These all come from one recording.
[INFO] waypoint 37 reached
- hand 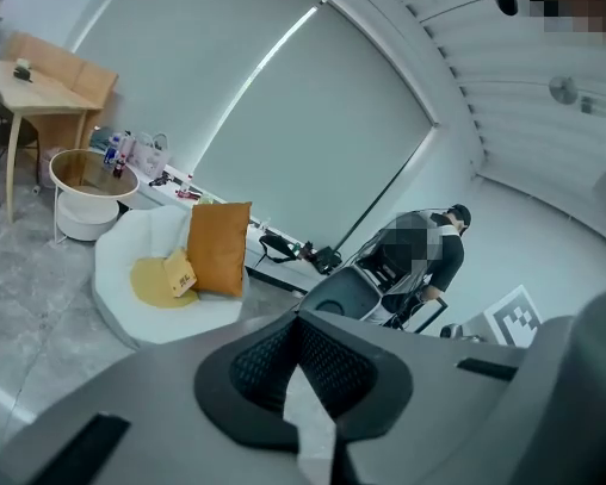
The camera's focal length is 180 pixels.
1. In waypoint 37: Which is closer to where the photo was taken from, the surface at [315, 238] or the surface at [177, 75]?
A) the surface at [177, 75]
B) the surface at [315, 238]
A) the surface at [177, 75]
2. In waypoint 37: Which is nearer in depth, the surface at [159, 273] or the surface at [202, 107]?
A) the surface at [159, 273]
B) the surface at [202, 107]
A) the surface at [159, 273]
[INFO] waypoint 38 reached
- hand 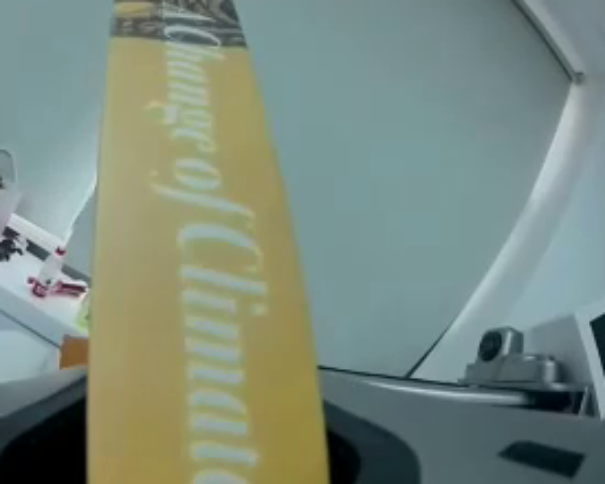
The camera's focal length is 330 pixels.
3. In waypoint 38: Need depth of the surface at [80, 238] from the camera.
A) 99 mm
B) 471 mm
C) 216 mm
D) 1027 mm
D) 1027 mm
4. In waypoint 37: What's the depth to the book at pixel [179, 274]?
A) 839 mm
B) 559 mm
A) 839 mm
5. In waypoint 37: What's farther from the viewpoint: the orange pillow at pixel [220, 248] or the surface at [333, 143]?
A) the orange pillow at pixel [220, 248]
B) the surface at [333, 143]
B) the surface at [333, 143]
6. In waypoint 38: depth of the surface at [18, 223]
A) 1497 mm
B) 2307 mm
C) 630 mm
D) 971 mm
D) 971 mm
